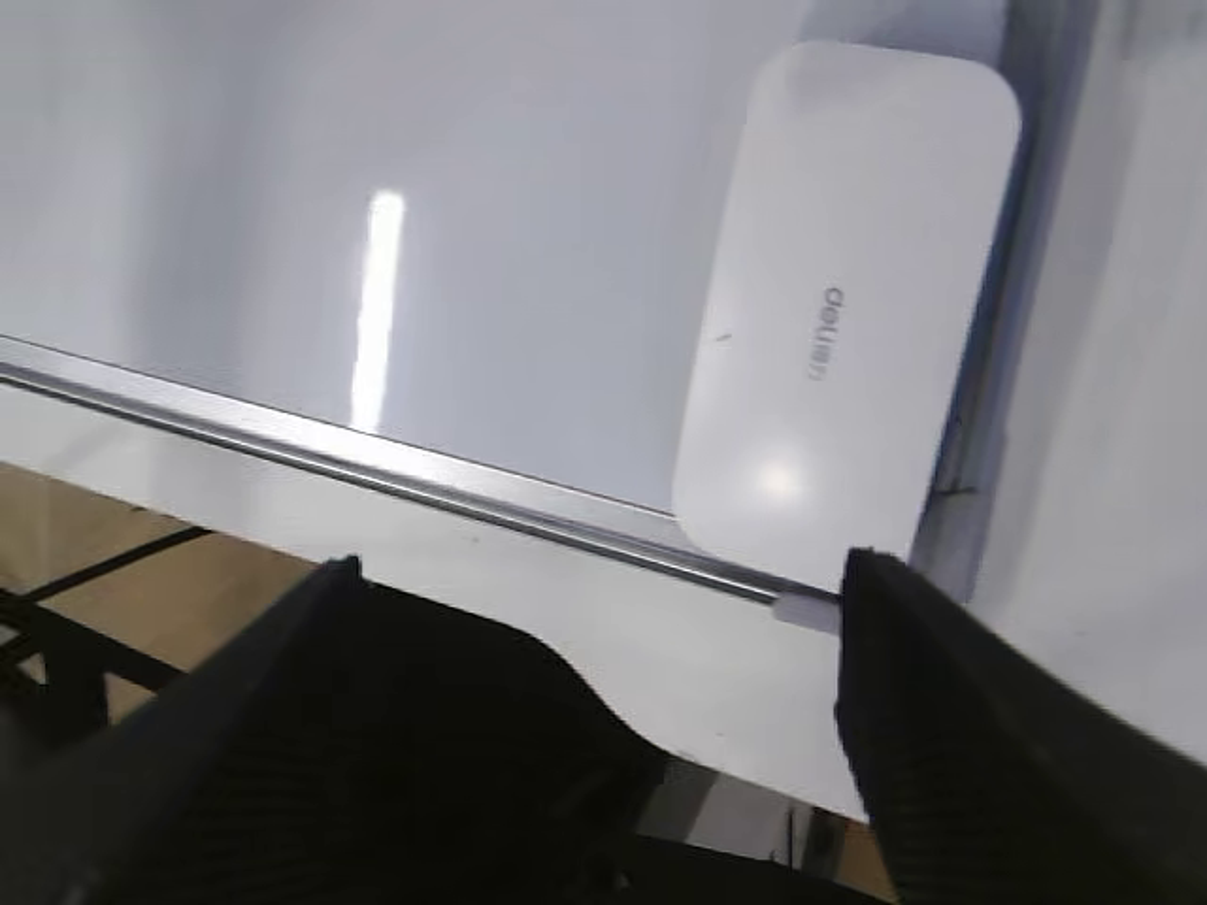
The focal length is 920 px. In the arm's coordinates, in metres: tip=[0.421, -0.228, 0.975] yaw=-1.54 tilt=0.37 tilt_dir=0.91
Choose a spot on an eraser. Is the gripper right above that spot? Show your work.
Eraser: at (840, 321)
Going straight down, the gripper lands at: (727, 429)
Gap right in the image ≈ 0.027 m
Gap up in the image ≈ 0.028 m
Image right, in the arm's axes = (cos(yaw), sin(yaw)) = (cos(-1.54), sin(-1.54)) = (0.031, -1.000)
Image up, in the arm's axes = (-sin(yaw), cos(yaw)) = (1.000, 0.031)
Move = gap right × image right + gap up × image up = 0.027 × (0.031, -1.000) + 0.028 × (1.000, 0.031) = (0.029, -0.026) m
Goal = tip + move = (0.421, -0.228) + (0.029, -0.026) = (0.450, -0.254) m
Distance to move = √(0.029² + (-0.026)²) = 0.039 m
Lined up (within 0.02 m)? 0.039 ≥ 0.02, so no
